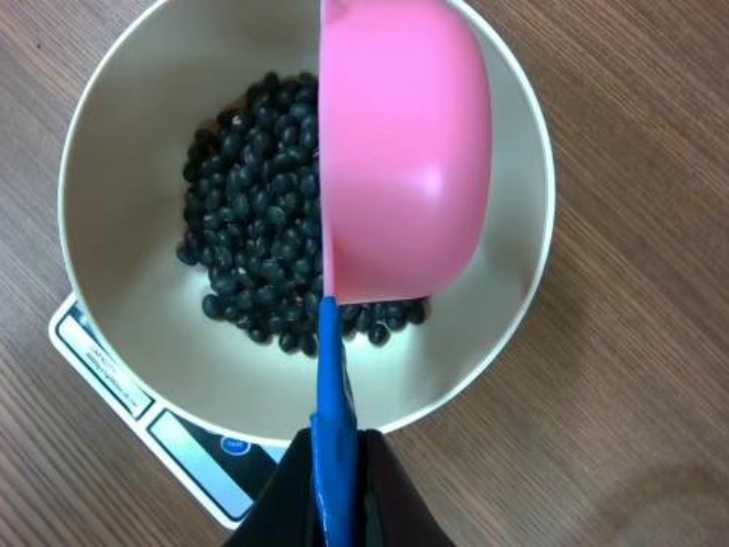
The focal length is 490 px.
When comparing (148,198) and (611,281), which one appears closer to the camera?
(148,198)

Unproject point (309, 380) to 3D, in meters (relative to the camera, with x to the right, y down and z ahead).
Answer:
(-0.023, 0.045, 0.205)

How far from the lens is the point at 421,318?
0.706ft

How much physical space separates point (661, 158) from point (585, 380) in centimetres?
12.0

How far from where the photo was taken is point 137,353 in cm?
17.3

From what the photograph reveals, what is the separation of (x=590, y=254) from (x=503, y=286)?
0.109 meters

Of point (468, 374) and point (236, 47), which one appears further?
point (236, 47)

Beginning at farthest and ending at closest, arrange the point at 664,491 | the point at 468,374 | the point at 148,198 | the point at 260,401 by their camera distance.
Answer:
the point at 664,491
the point at 148,198
the point at 260,401
the point at 468,374

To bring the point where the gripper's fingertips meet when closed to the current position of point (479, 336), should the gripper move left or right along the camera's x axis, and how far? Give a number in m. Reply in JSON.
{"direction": "right", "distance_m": 0.043}

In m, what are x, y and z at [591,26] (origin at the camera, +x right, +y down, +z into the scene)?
(0.119, -0.130, 0.262)

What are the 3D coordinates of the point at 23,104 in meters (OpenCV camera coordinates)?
(-0.201, -0.100, 0.278)

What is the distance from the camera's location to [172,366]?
18.1 cm

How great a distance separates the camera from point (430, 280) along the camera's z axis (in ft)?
0.385

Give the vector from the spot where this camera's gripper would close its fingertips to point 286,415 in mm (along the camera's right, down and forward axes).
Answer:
(-24, 16, 81)

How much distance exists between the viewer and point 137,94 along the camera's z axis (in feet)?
0.602

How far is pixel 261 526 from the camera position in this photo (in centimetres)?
5.9

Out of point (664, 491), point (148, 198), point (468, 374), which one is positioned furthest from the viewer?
point (664, 491)

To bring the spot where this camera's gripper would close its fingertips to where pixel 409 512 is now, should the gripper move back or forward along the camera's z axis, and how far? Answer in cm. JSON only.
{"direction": "back", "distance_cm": 3.1}

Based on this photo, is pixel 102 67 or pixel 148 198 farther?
pixel 148 198

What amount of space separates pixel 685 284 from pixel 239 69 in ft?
0.789

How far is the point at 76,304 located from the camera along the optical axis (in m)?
0.252

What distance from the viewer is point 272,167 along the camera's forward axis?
20.6 cm

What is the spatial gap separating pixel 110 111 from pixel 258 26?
0.221 feet

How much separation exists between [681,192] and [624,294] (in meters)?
0.059

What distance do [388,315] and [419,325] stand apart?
0.048 feet

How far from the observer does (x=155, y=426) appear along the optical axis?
0.249 metres

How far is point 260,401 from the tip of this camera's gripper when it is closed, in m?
0.097
